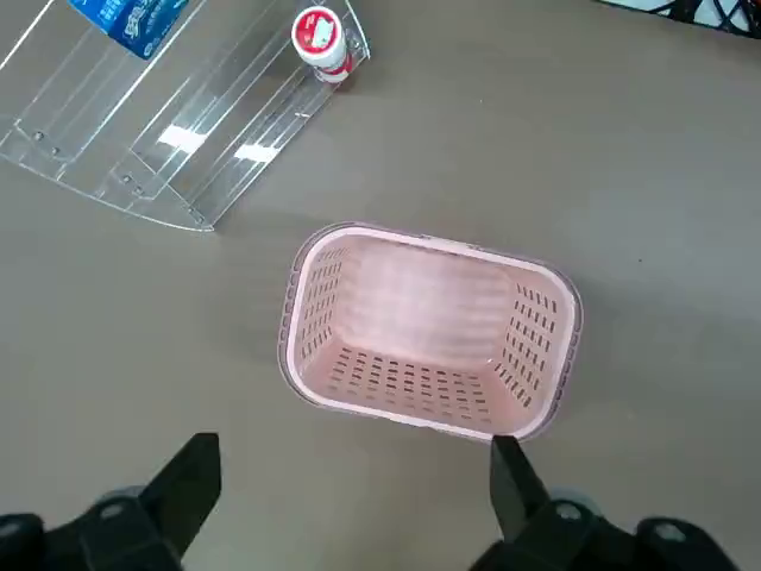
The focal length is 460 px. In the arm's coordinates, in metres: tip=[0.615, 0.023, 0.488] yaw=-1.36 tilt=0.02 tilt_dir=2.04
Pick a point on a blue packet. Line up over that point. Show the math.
Blue packet: at (138, 24)
Going straight down, the gripper lands at: (390, 282)
Error right in the image: about -0.205 m
Error up in the image: about 0.242 m
Image right, in the arm's axes = (cos(yaw), sin(yaw)) = (cos(-1.36), sin(-1.36)) = (0.209, -0.978)
Image up, in the arm's axes = (-sin(yaw), cos(yaw)) = (0.978, 0.209)
Move = error right * image right + error up * image up = -0.205 * (0.209, -0.978) + 0.242 * (0.978, 0.209) = (0.194, 0.251) m
New position = tip + move = (0.615, 0.023) + (0.194, 0.251) = (0.809, 0.274) m
Length of the move = sqrt(0.194^2 + 0.251^2) = 0.317 m
Lined up to begin with (within 0.02 m)? 0.317 >= 0.02, so no
